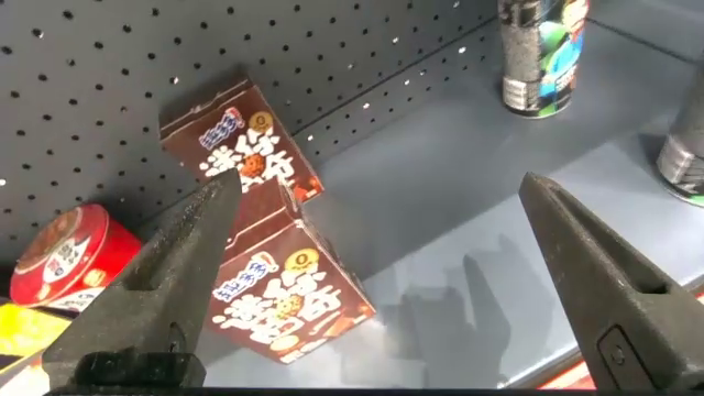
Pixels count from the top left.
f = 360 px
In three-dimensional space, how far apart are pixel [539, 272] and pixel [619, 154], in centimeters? 13.6 centimeters
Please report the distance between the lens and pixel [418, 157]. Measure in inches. 15.4 inches
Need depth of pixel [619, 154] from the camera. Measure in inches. 12.6 inches
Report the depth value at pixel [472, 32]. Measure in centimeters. 39.8 centimeters
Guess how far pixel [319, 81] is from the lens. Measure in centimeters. 36.9 centimeters
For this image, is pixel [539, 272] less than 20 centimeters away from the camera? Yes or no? no
